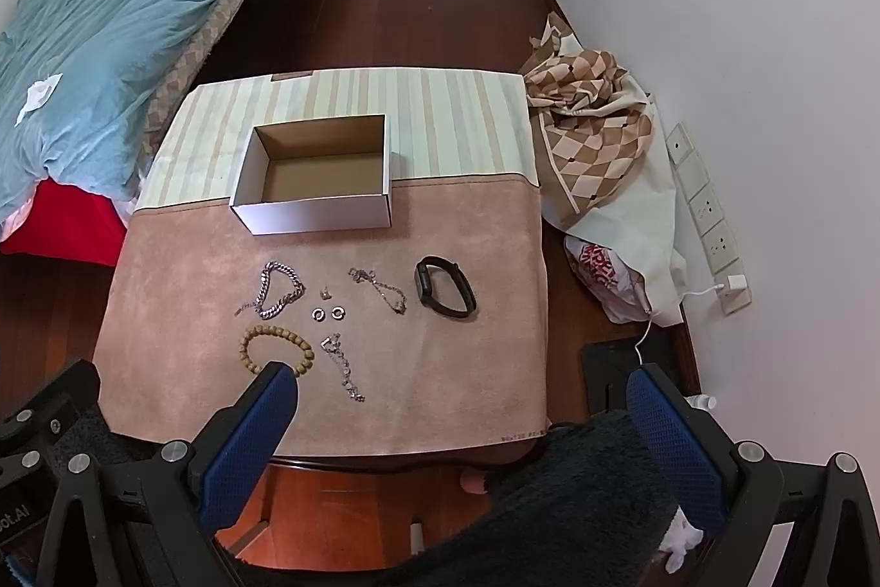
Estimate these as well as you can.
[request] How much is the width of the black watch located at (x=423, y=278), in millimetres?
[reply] About 55 mm
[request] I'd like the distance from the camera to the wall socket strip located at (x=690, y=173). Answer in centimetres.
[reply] About 77.5 cm
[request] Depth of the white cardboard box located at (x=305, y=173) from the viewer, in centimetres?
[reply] About 48.5 cm
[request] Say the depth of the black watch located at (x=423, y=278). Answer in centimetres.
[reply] About 42.9 cm
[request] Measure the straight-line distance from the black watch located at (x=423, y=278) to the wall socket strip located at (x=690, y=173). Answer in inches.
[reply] About 27.1 in
